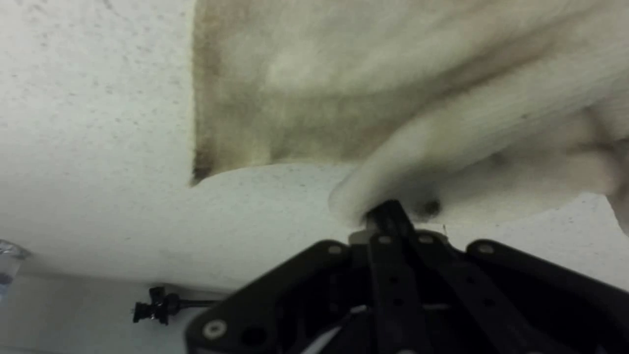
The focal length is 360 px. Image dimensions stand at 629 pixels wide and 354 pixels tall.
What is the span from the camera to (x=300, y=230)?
290 mm

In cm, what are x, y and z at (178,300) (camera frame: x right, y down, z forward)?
(-19.6, 17.6, 51.6)

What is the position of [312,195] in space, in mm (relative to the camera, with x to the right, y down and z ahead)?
(-2, 12, 238)

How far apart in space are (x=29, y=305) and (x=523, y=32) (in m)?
0.755

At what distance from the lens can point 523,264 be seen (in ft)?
0.366

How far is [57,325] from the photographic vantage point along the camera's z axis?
1.850 feet

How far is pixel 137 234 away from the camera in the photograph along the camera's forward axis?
35.1 centimetres

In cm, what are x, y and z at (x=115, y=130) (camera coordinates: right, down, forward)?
(-11.2, -2.6, 20.1)

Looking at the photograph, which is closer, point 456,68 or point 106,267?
point 456,68

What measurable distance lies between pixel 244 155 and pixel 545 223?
19.1 cm

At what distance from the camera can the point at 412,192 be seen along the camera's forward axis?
6.04 inches

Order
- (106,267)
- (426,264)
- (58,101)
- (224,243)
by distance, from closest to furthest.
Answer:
(426,264) → (58,101) → (224,243) → (106,267)

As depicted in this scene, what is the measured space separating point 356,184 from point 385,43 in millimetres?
57

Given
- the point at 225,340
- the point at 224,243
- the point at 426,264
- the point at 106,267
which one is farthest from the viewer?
the point at 106,267

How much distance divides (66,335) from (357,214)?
606mm

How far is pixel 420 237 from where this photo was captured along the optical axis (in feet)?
0.423

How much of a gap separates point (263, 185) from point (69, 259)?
38.6 centimetres

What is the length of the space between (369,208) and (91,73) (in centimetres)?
14.0

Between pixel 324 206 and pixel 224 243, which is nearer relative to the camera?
pixel 324 206

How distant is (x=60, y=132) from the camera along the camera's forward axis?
0.690ft

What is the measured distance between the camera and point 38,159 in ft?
0.791

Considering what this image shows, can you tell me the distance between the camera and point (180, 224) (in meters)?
0.313

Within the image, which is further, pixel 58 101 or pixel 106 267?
pixel 106 267
